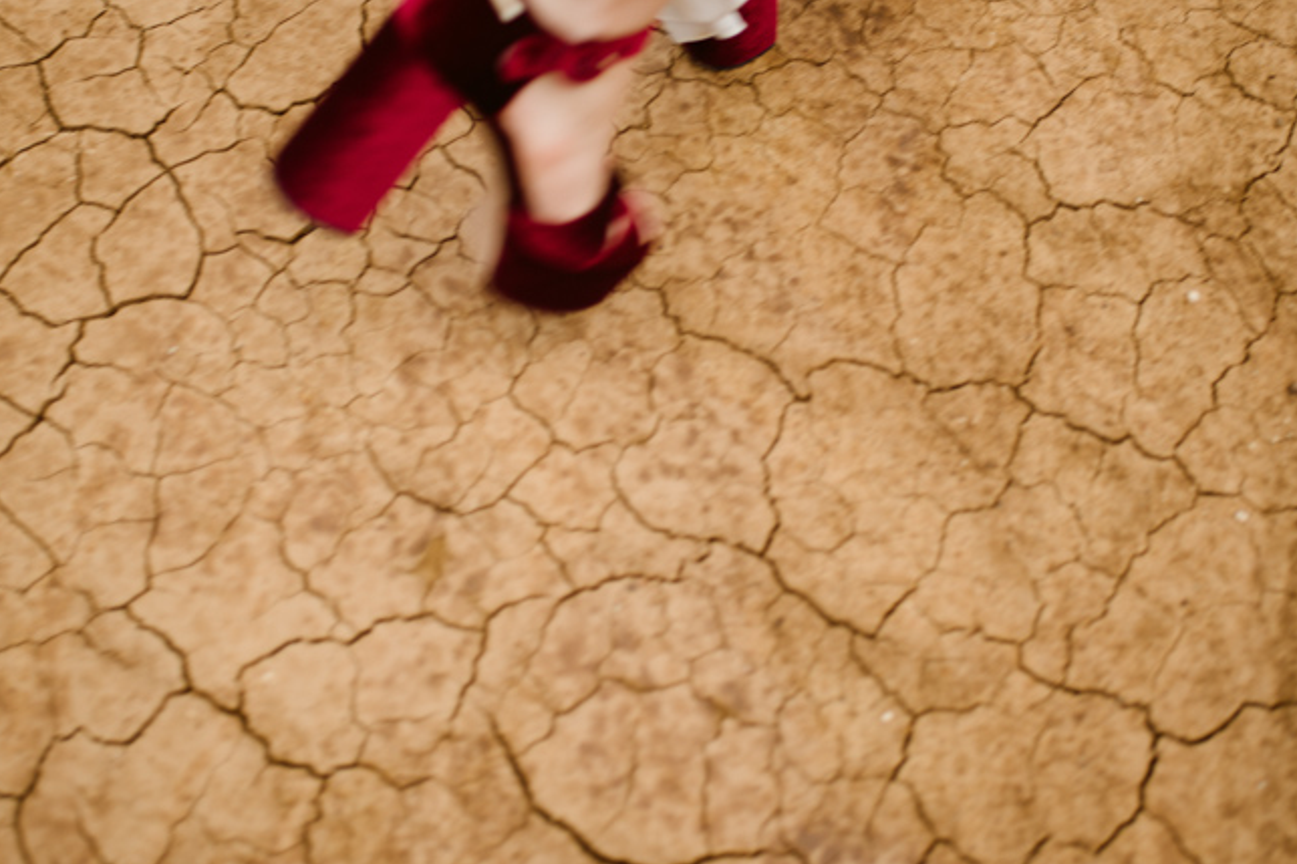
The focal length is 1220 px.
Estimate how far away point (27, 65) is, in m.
0.943
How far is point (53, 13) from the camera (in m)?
0.959
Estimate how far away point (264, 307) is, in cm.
88.7
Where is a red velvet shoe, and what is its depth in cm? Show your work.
Pixel: (425, 93)
Endpoints: (369, 45), (627, 274)
Size in the image = √((627 - 369)² + (274 - 45)²) = 345 px
True size ≈ 20.0 cm
Depth = focal length · true size / size in the image = 1220 · 20.0 / 345 = 70.7 cm
